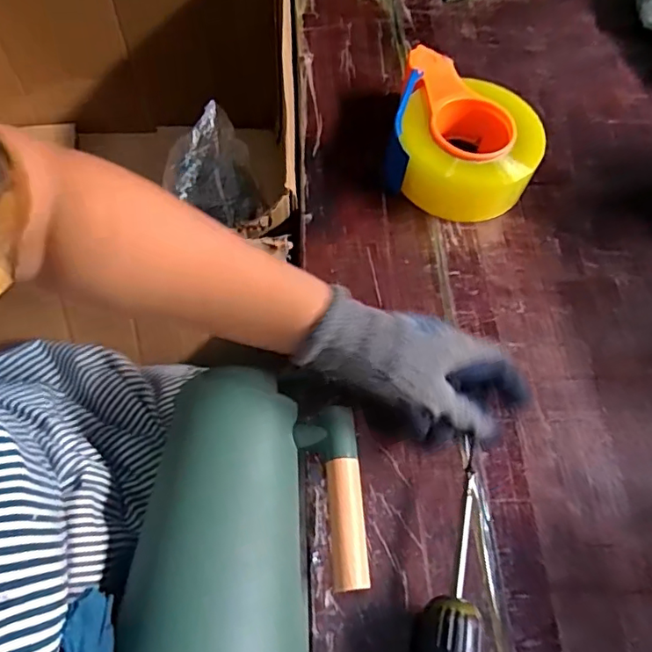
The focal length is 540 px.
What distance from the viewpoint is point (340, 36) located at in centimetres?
63.9

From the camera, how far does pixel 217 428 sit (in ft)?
1.171

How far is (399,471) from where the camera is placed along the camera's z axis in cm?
40.8

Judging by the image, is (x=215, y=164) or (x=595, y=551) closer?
(x=595, y=551)

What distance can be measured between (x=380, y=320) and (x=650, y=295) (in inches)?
12.40

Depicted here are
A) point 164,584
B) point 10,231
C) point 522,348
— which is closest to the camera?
point 10,231

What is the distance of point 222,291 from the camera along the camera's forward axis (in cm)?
33.0

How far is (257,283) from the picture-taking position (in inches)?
13.12

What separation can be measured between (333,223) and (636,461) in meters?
0.325

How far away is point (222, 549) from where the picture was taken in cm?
33.0

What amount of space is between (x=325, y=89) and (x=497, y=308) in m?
0.314

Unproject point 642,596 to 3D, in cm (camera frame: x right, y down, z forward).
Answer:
(22.4, 19.1, 38.3)

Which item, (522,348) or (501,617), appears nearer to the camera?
(501,617)

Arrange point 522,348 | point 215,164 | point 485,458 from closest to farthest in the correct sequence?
1. point 485,458
2. point 522,348
3. point 215,164

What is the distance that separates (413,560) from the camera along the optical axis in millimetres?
384

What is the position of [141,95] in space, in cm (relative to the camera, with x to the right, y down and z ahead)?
(-31.4, -39.1, 92.1)

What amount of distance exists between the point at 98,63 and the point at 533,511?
0.902 metres

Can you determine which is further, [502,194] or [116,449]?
[502,194]

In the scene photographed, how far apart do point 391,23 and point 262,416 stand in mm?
533

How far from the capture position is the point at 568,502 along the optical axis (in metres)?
0.410

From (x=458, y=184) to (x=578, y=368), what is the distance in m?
0.194

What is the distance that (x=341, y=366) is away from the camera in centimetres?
33.5

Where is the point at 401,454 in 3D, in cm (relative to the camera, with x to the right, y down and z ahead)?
(5.7, 9.8, 41.4)
